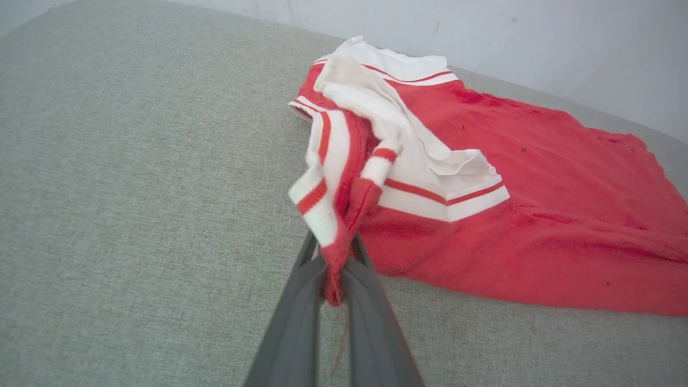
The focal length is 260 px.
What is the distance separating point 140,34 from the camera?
0.26m

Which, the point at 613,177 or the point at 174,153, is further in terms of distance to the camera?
the point at 613,177

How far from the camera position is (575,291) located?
18.0 cm

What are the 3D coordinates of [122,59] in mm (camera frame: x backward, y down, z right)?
(-230, -132, -202)

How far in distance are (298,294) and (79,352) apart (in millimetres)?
138

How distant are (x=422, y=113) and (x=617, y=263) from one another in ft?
0.66

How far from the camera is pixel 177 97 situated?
211mm

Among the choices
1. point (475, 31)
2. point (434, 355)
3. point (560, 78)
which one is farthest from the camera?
point (560, 78)

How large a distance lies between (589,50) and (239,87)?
0.62 metres

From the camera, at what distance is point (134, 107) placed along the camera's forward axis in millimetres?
198

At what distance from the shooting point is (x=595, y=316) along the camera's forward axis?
178 mm

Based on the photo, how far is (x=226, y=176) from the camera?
177mm

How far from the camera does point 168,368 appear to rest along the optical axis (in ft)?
0.41

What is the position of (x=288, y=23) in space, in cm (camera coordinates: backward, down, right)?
(-48.0, -33.5, -10.2)

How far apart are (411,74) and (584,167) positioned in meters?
0.20

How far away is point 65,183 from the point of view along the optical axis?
15.8 cm

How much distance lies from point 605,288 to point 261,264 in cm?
24.5

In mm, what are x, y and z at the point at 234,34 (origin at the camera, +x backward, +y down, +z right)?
(-286, -188, -121)

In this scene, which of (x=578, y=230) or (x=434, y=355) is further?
(x=578, y=230)

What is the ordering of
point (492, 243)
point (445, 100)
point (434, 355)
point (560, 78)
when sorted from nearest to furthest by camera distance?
point (434, 355) → point (492, 243) → point (445, 100) → point (560, 78)

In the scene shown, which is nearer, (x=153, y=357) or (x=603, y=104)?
(x=153, y=357)

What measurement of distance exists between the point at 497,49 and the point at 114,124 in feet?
1.93

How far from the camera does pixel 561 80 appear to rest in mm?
515
